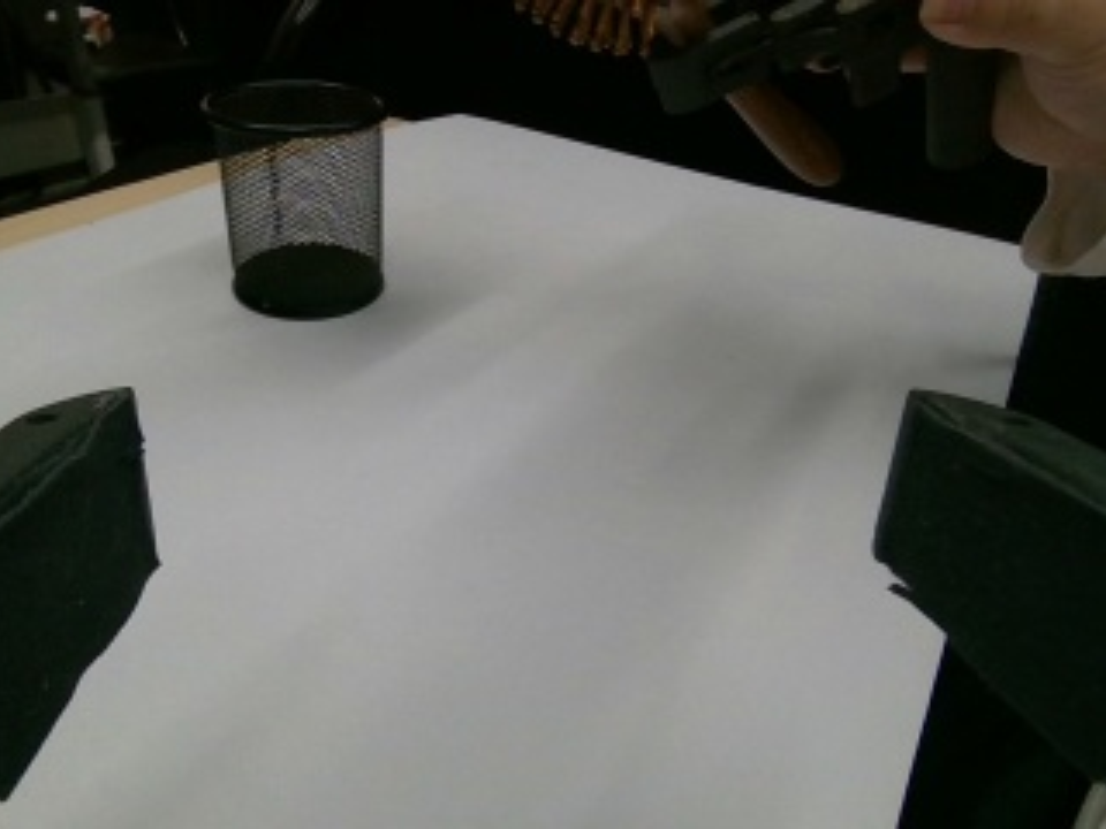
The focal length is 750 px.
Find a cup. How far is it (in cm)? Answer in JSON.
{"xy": [295, 129], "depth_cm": 33.0}
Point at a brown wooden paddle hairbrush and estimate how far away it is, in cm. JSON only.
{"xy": [775, 115], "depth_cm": 30.2}
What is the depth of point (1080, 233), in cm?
32.0
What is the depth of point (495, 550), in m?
0.265
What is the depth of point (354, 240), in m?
0.378
